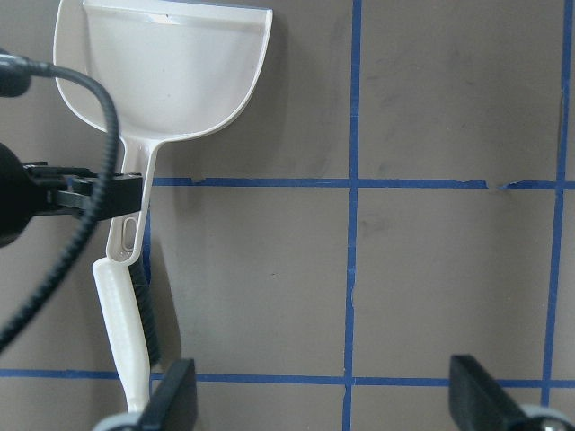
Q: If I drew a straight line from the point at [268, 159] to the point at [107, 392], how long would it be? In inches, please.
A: 13.7
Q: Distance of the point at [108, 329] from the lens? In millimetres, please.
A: 452
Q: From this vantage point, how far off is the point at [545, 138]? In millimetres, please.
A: 474
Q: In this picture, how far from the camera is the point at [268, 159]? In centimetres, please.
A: 48.6
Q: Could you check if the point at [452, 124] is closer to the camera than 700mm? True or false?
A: True
